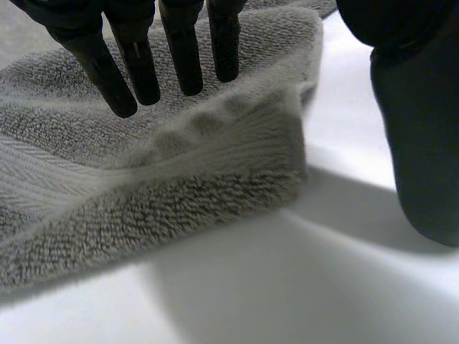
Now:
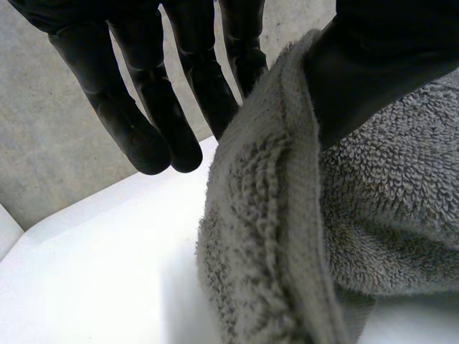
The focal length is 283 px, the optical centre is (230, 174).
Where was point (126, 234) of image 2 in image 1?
out of view
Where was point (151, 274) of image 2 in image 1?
out of view
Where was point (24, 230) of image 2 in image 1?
out of view
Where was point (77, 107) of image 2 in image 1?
out of view
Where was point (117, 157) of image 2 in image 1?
out of view
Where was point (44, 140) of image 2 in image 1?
out of view
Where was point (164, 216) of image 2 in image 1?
out of view
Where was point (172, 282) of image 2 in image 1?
out of view
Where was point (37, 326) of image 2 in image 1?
out of view
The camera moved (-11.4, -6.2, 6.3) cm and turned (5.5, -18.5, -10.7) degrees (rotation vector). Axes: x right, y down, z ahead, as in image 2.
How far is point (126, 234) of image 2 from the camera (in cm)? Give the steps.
In image 1: out of view, so can't triangulate
Depth by eye ≈ 38.1 cm
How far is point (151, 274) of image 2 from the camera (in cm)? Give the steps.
In image 1: out of view, so can't triangulate
Depth by eye ≈ 28.5 cm
